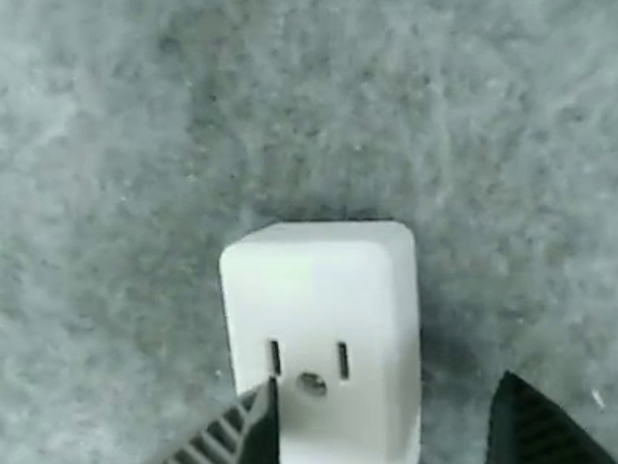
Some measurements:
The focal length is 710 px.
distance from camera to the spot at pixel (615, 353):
5.3 in
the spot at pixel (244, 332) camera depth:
5.3 in
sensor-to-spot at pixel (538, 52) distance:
5.0 in
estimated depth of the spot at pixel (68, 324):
6.5 in
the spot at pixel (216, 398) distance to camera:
6.3 in
